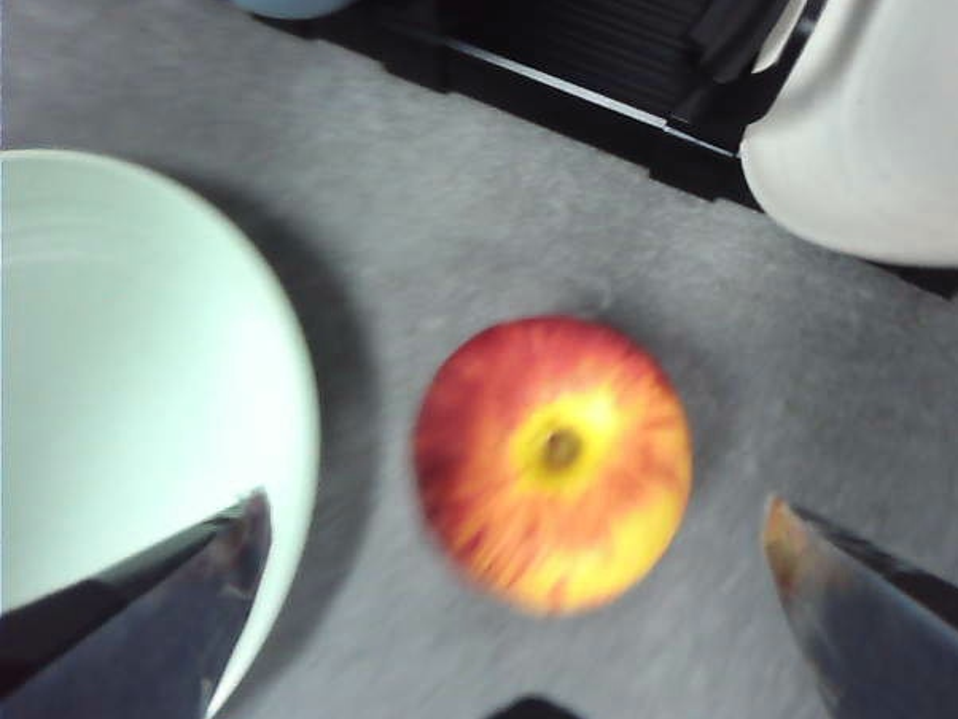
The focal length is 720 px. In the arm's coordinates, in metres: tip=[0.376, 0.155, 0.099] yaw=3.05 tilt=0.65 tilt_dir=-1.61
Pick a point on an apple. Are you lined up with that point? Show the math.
Apple: pixel (552, 465)
Spot straight below the gripper: (524, 523)
Gap right in the picture ≈ 0.006 m
Gap up in the picture ≈ 0.014 m
Picture right, in the arm's axes = (cos(yaw), sin(yaw)) = (cos(3.05), sin(3.05)) = (-0.996, 0.091)
Picture up, in the arm's axes = (-sin(yaw), cos(yaw)) = (-0.091, -0.996)
Move = gap right × picture right + gap up × picture up = 0.006 × (-0.996, 0.091) + 0.014 × (-0.091, -0.996) = (-0.007, -0.013) m
Target = tip + move = (0.376, 0.155) + (-0.007, -0.013) = (0.369, 0.142) m
Distance to move = √((-0.007)² + (-0.013)²) = 0.015 m
Lined up (within 0.02 m)? 0.015 < 0.02, so yes
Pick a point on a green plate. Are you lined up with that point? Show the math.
Green plate: pixel (129, 409)
Spot straight below the gripper: (524, 523)
Gap right in the picture ≈ -0.131 m
Gap up in the picture ≈ 0.041 m
Picture right, in the arm's axes = (cos(yaw), sin(yaw)) = (cos(3.05), sin(3.05)) = (-0.996, 0.091)
Picture up, in the arm's axes = (-sin(yaw), cos(yaw)) = (-0.091, -0.996)
Move = gap right × picture right + gap up × picture up = -0.131 × (-0.996, 0.091) + 0.041 × (-0.091, -0.996) = (0.127, -0.053) m
Target = tip + move = (0.376, 0.155) + (0.127, -0.053) = (0.503, 0.102) m
Distance to move = √(0.127² + (-0.053)²) = 0.138 m
Lined up (within 0.02 m)? 0.138 ≥ 0.02, so no
